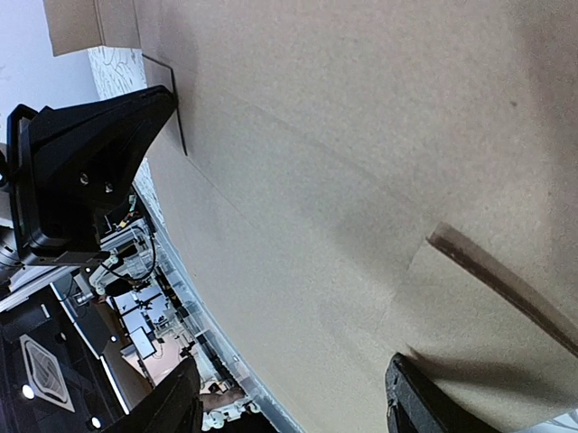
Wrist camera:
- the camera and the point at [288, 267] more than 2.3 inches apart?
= Yes.
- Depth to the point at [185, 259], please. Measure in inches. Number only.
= 14.5
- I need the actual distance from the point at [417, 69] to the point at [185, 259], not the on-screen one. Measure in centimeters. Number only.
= 36.5
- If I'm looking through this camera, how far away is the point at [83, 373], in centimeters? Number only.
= 307.5
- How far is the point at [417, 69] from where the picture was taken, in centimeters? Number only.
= 4.9
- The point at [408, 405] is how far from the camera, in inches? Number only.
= 2.8
